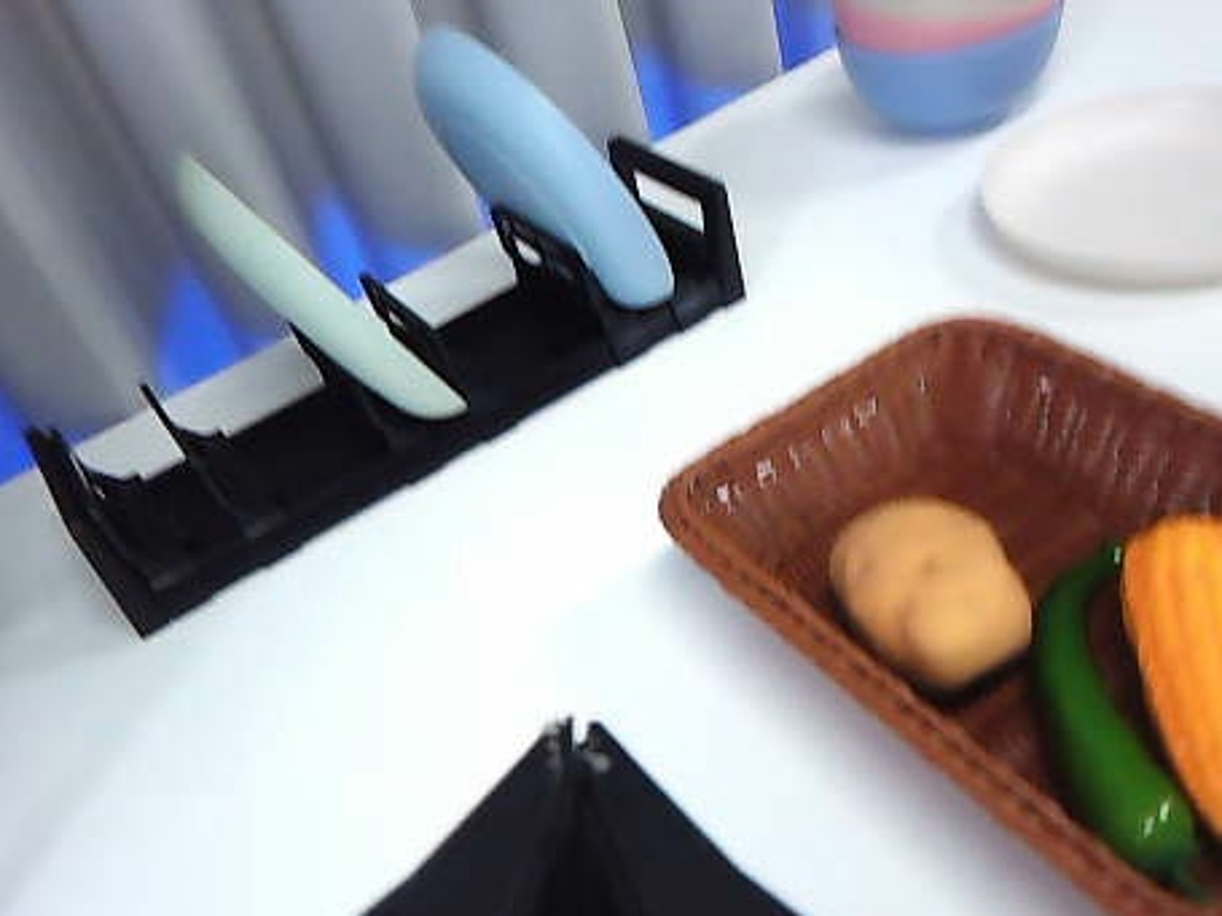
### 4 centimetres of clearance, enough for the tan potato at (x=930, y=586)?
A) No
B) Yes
A) No

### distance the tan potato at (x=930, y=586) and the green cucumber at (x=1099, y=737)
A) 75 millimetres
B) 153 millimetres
A) 75 millimetres

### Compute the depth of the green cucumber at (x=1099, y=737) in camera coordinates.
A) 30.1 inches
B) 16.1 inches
B) 16.1 inches

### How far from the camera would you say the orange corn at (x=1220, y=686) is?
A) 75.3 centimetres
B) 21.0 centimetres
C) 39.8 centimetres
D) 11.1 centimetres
C) 39.8 centimetres

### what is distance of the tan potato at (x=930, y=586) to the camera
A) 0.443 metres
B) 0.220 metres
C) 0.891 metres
A) 0.443 metres

